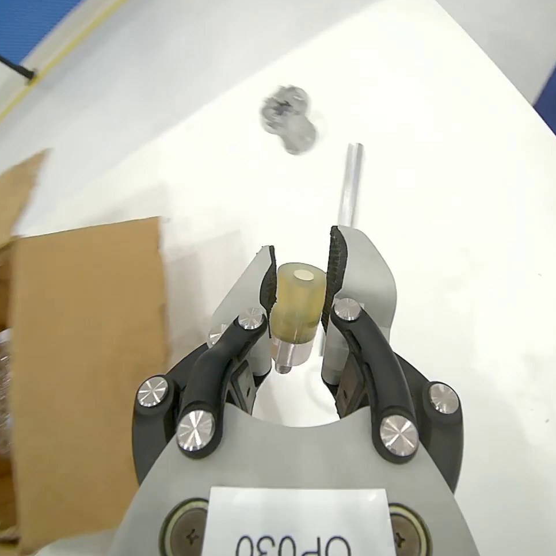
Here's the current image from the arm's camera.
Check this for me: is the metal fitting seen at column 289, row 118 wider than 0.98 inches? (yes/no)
yes
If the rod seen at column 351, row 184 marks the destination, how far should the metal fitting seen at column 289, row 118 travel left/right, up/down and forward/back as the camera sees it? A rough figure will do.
right: 3 inches, down: 3 inches, back: 0 inches
